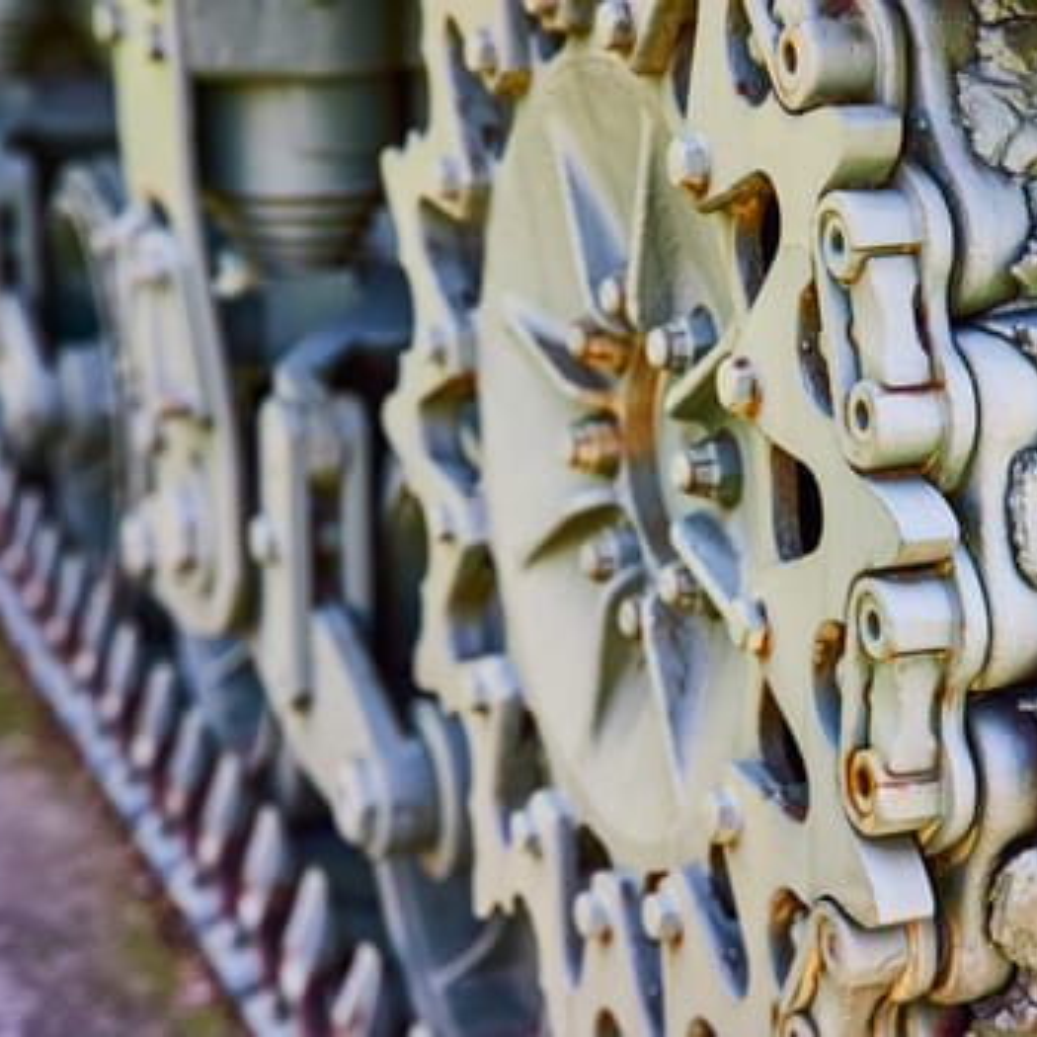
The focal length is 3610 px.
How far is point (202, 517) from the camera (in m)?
2.04
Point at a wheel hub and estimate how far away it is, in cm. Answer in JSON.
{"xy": [614, 454], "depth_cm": 158.8}
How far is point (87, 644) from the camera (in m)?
2.36
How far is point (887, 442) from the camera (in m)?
1.31
